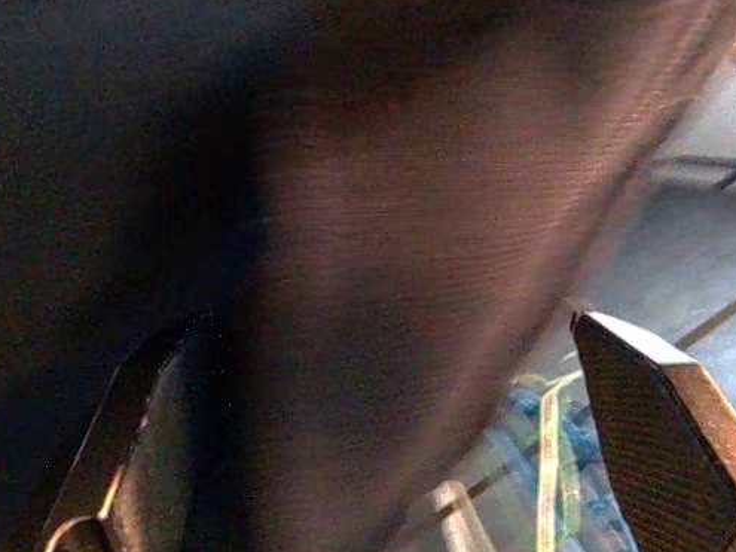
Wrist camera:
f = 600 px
From the viewpoint of this photo, pixel (680, 430) is 0.077m away.
Measured from the camera, pixel (344, 445) is 0.089m away.
From where the picture was taken, pixel (677, 420) is about 0.078m away.
From the lens, pixel (396, 334) is about 0.086m away.
Pixel (396, 334) and pixel (677, 420) sit about 0.037m from each other.
In camera coordinates, pixel (23, 191) has a depth of 0.087m.
